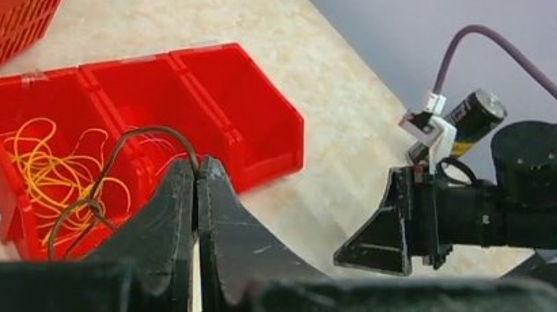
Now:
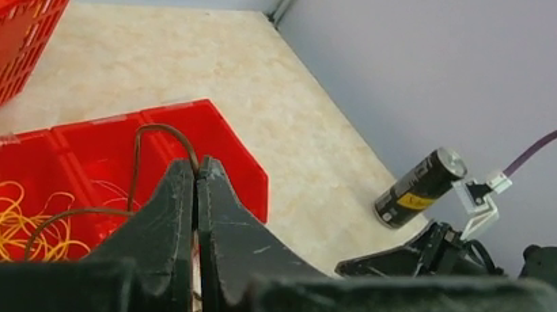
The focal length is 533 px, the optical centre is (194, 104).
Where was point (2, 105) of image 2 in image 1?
[23, 50]
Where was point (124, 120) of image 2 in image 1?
[153, 60]
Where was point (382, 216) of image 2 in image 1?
hidden
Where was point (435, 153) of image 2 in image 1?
[473, 96]
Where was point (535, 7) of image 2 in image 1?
out of view
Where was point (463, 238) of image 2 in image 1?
moved
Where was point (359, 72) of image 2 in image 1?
[383, 24]
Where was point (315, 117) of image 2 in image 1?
[342, 69]
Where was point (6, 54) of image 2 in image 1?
out of view
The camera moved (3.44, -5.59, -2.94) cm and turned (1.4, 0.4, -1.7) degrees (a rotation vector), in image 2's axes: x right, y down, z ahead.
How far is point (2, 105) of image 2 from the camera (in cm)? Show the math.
Same point in image 1: (23, 50)
Lens distortion: small
With the camera's turn undone = (23, 50) rotated by (-1.4, -0.4, 1.7) degrees = (21, 58)
Parallax in y = 58 - 105 = -47 px
Pixels from centre = 58 - 104 = -46 px
Depth = (focal length * move down - pixels from centre * move ahead) / parallax = (533 * (-5.59) - (-46) * (-2.94)) / (-47) = (-2979.47 - 135.24) / (-47) = -3114.71 / (-47) = 66.3 cm
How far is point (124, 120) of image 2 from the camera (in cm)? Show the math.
Same point in image 1: (153, 60)
Lens distortion: small
With the camera's turn undone = (153, 60) rotated by (-1.4, -0.4, 1.7) degrees = (150, 72)
Parallax in y = 72 - 120 = -48 px
Pixels from centre = 72 - 104 = -32 px
Depth = (focal length * move down - pixels from centre * move ahead) / parallax = (533 * (-5.59) - (-32) * (-2.94)) / (-48) = (-2979.47 - 94.08) / (-48) = -3073.55 / (-48) = 64.0 cm
